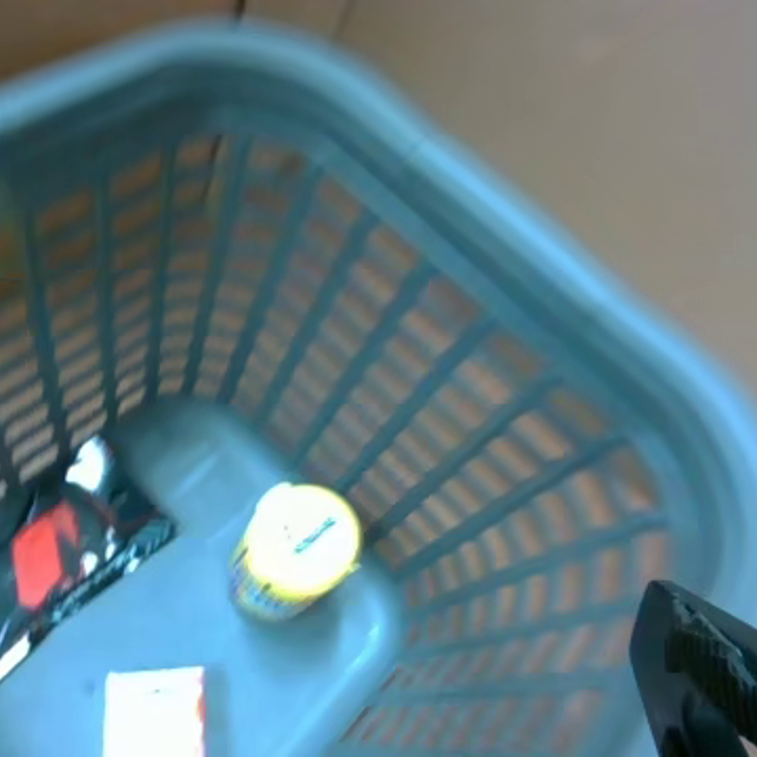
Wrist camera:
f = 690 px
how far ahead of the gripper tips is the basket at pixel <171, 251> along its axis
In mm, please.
approx. 268 mm
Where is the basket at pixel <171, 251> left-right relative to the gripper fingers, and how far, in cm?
6.2 cm to the left
